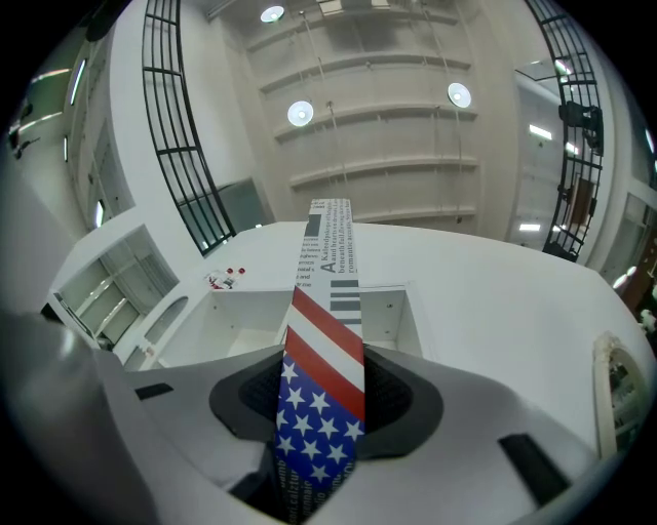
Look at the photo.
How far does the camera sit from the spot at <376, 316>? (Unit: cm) 42.1 centimeters or so.
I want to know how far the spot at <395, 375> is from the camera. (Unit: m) The camera is 0.060 meters from the spot at <395, 375>.
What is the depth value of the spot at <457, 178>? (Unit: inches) It's roughly 129.3 inches from the lens.
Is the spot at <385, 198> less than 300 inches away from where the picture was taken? yes
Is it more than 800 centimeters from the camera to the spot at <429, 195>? no
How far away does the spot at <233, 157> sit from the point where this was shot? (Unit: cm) Depth: 248.9 centimeters.
